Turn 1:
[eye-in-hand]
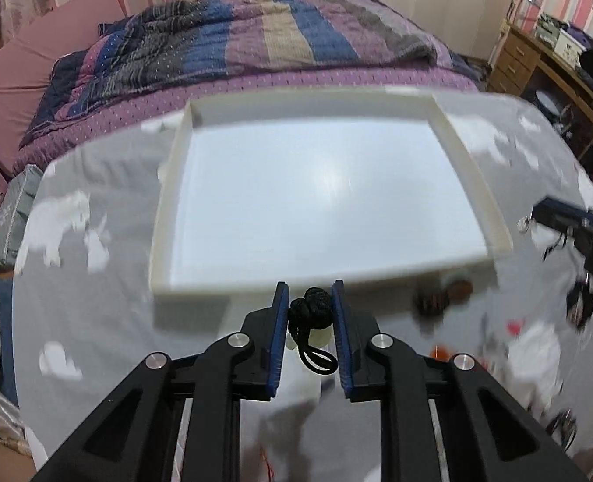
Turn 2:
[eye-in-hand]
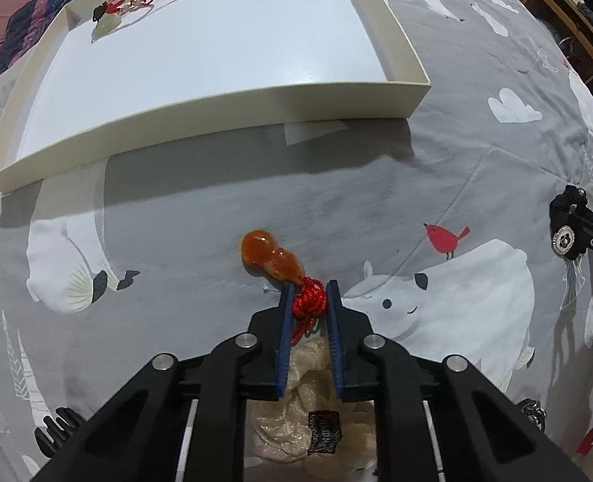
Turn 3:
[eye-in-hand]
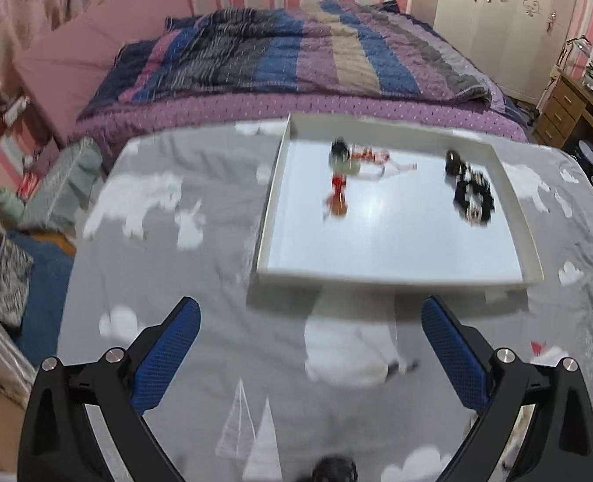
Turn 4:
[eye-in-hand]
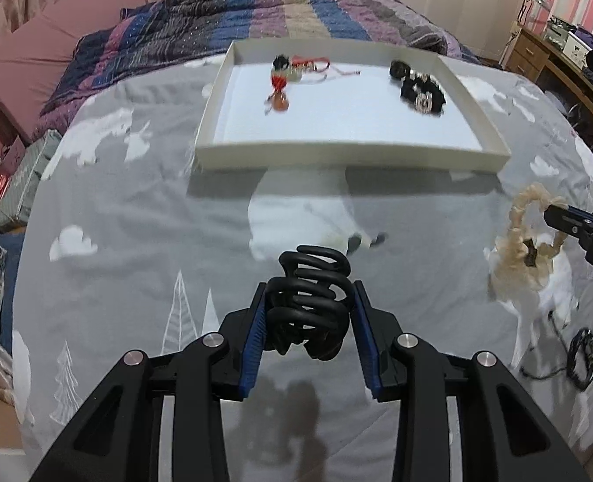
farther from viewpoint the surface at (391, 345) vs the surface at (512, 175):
the surface at (512, 175)
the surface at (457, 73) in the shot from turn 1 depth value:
0.855 metres
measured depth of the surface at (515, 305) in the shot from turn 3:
0.239 metres
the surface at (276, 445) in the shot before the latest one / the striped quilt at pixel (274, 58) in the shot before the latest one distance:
1.259 metres
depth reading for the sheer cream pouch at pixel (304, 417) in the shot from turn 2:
0.101 metres
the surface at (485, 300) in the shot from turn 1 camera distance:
0.213 metres
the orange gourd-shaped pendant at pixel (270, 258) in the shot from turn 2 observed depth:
0.125 metres
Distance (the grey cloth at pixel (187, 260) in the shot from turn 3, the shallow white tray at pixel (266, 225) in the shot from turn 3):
0.099 metres
